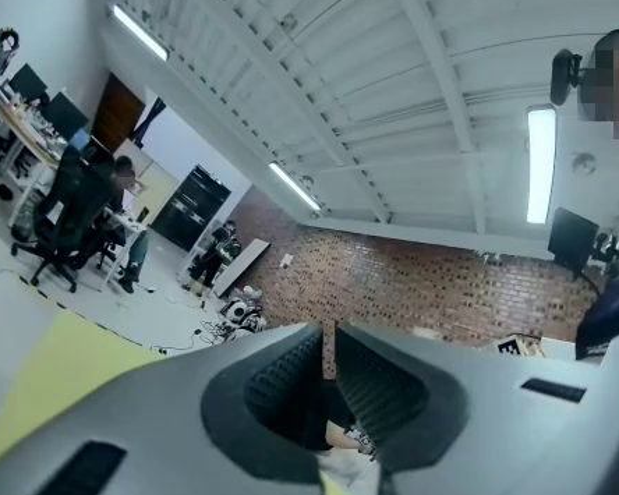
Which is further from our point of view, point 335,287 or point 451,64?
point 335,287

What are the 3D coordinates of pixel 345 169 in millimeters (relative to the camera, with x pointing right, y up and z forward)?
(470, 1037, 2639)

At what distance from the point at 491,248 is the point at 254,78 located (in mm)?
3644

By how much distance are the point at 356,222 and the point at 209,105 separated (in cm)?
325.6

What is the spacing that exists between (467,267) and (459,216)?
2.446 ft

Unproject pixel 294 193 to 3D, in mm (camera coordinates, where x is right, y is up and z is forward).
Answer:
(-325, 1169, 4436)

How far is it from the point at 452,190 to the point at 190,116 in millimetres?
4369

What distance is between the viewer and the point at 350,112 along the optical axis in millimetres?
1947

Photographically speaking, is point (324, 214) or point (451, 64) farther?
point (324, 214)

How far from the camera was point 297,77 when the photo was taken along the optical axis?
183.3 centimetres

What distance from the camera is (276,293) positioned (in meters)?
4.277

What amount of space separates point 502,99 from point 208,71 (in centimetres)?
360.3

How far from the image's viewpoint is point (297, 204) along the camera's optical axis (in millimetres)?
4637

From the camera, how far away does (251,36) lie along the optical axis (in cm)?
149.0

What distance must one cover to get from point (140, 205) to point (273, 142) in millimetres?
3983

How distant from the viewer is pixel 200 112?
119.32 inches

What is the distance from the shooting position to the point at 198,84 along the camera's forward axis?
2.546 m

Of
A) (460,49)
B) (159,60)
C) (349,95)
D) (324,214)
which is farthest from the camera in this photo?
(324,214)

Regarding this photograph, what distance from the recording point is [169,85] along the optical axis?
8.627 ft

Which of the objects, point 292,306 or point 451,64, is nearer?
point 451,64

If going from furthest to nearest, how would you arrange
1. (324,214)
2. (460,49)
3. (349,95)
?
(324,214) > (349,95) > (460,49)

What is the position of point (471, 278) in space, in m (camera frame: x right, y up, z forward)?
(1.883, -0.414, 2.083)

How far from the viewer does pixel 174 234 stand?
297.48 inches
